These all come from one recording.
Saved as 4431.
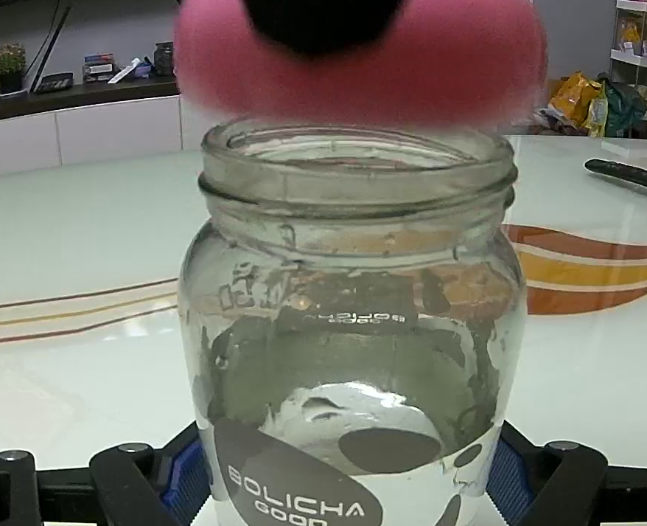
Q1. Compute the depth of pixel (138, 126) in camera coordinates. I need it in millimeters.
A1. 1538

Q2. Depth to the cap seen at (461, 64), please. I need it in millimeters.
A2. 78

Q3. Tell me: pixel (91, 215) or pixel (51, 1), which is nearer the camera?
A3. pixel (91, 215)

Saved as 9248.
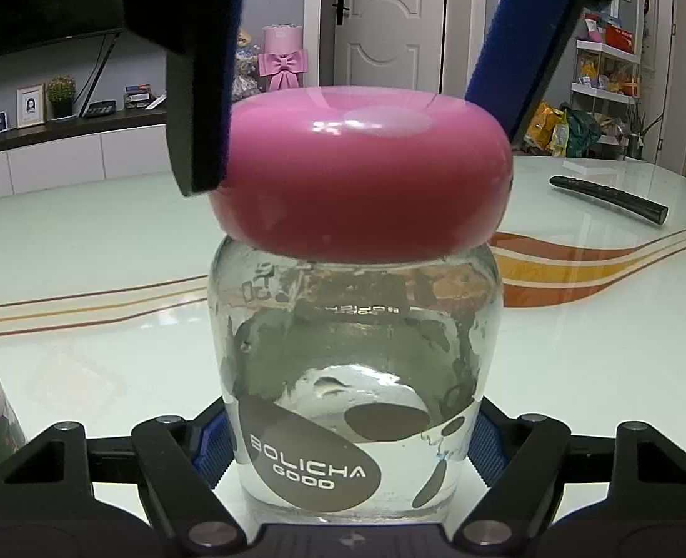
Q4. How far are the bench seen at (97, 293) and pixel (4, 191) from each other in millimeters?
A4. 1561

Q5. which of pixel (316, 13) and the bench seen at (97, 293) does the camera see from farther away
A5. pixel (316, 13)

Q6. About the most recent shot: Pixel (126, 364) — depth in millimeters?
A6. 234

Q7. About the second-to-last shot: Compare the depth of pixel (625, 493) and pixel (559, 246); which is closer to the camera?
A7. pixel (625, 493)

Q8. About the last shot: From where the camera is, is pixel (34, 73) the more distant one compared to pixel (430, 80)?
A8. no

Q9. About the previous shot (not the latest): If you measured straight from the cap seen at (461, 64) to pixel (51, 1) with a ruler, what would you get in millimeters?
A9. 1949

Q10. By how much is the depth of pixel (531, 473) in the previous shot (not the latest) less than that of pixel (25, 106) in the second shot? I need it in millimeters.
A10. 1373

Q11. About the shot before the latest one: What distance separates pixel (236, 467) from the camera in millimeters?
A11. 105

